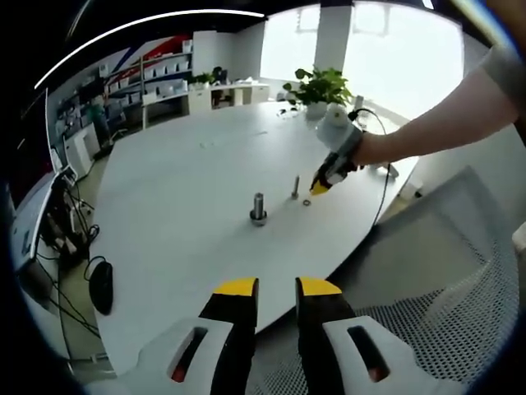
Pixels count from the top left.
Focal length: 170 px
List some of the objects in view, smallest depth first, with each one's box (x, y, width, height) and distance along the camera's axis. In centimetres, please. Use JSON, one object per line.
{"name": "large metal bolt", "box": [250, 193, 17, 33], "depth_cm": 33.3}
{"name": "small metal nut", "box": [250, 210, 17, 17], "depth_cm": 33.8}
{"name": "green potted plant", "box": [283, 67, 70, 51], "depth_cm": 83.0}
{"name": "white cabinet", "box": [187, 89, 25, 25], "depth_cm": 243.5}
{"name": "green potted plant", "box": [187, 72, 27, 18], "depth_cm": 259.8}
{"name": "white cabinet", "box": [244, 86, 26, 18], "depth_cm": 286.4}
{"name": "white cabinet", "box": [233, 89, 11, 17], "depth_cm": 317.3}

